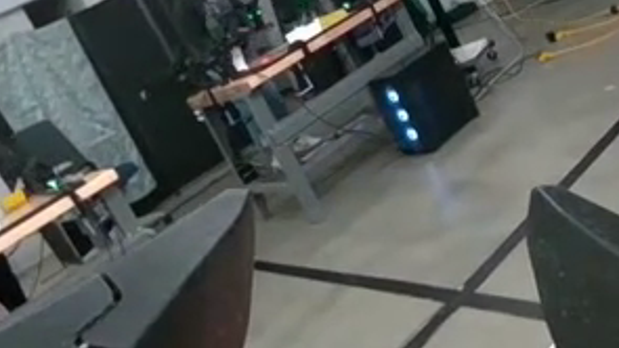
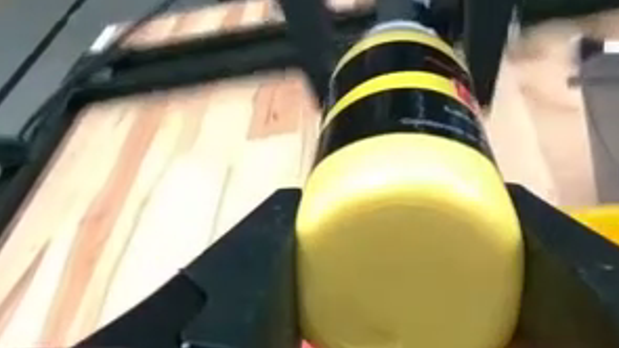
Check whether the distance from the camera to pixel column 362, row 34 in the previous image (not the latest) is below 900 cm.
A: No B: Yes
B
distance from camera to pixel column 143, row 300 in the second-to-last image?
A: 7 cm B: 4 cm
A
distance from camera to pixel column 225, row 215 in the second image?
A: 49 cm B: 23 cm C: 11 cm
A
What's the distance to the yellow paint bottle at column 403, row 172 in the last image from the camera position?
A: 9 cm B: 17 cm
A
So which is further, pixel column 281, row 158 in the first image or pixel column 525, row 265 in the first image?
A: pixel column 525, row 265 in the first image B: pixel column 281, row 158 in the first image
B
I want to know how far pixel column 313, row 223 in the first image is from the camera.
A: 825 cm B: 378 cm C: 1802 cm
B
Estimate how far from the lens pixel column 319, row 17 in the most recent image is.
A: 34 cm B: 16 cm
B
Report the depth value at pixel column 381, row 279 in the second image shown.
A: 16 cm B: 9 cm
B
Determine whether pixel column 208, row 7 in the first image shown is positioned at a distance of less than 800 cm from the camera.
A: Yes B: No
A
